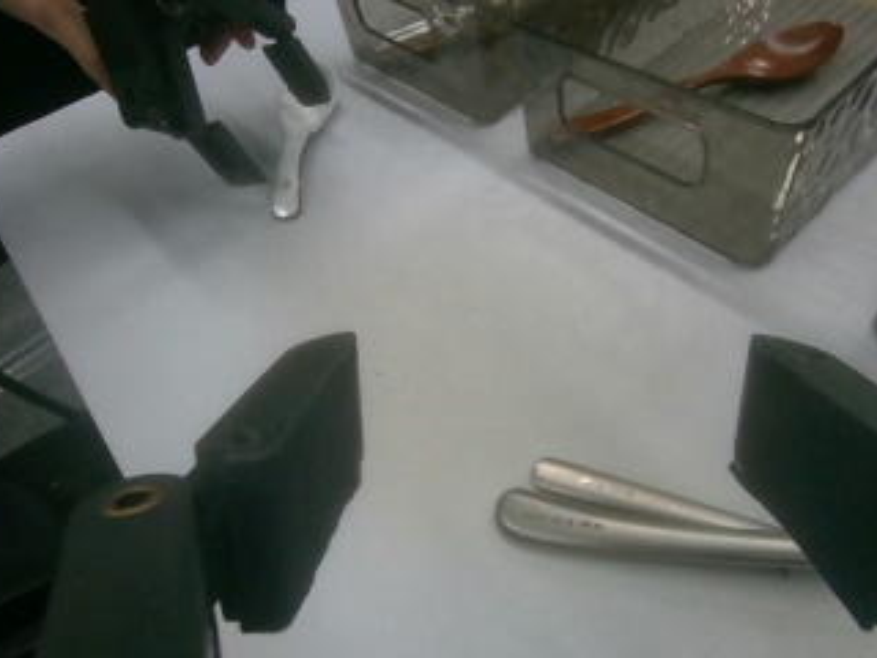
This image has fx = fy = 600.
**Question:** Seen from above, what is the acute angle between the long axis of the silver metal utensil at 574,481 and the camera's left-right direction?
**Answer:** 23 degrees

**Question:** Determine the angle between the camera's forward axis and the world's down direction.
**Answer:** 39 degrees

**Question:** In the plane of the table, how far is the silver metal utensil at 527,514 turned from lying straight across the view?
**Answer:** 16 degrees

